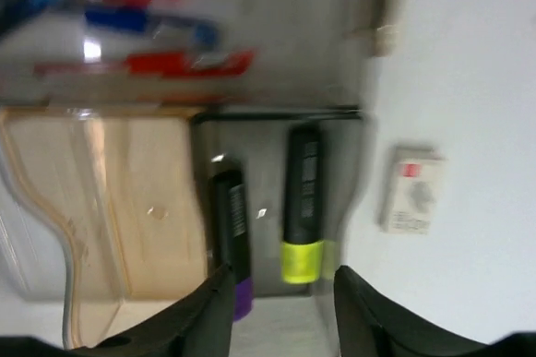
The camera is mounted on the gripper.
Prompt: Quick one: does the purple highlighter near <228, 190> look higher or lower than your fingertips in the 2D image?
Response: higher

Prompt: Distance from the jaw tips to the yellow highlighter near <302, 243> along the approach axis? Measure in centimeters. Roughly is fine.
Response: 6

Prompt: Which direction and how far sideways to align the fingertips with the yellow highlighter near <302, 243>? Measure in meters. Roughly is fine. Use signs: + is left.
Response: -0.01

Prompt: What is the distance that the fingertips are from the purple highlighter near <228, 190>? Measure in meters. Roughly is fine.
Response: 0.08

